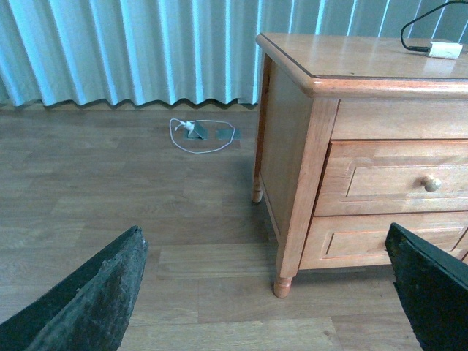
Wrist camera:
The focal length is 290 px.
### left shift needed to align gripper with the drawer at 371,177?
no

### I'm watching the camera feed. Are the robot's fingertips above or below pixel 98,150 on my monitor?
below

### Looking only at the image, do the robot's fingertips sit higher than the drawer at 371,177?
no

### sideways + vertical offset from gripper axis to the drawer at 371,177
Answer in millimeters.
right: 219 / down: 168

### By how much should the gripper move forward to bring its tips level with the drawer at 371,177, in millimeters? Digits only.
340

